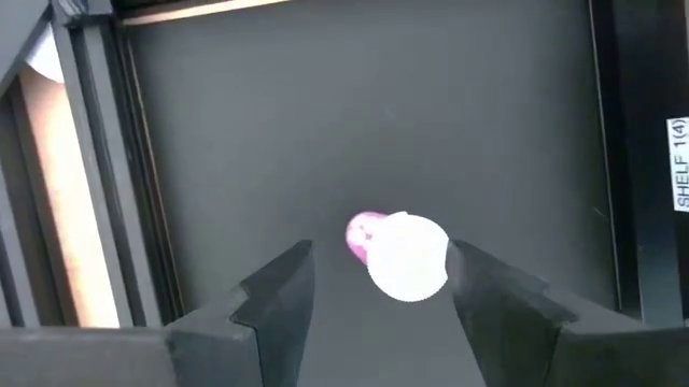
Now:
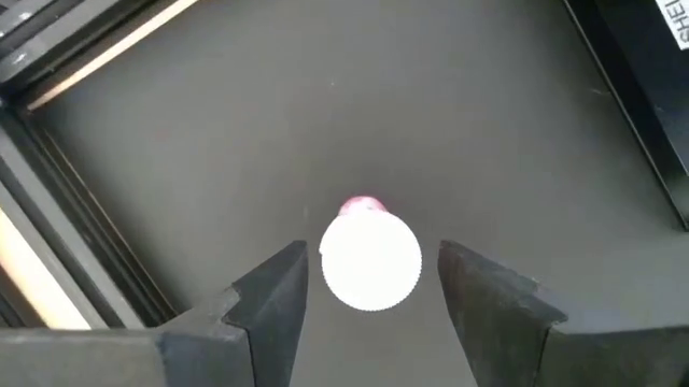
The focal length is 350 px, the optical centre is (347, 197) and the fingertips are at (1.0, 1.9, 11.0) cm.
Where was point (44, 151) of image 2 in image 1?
[123, 65]
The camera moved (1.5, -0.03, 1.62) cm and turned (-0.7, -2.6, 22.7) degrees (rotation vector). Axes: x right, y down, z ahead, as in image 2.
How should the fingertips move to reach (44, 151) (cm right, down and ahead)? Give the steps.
Same point in image 1: (123, 65)
Lens distortion: small
Corrected for the turn = (123, 65) rotated by (0.7, 2.6, -22.7) degrees = (111, 155)
Disparity in x = 111 - 44 = 67 px
Pixels from centre = 111 - 347 = -236 px
Depth = (focal length * move right - pixels from centre * move ahead) / disparity = (350 * 1.5 - (-236) * 1.62) / 67 = (525 - (-382.32)) / 67 = 907.32 / 67 = 13.5 cm
Right of the camera: about -11.9 cm
Down from the camera: about -1.8 cm
Offset = (right, down, depth) - fingertips = (-11.9, -1.8, 13.5) - (1.0, 1.9, 11.0) = (-12.9, -3.7, 2.5) cm
Between the fingers? no
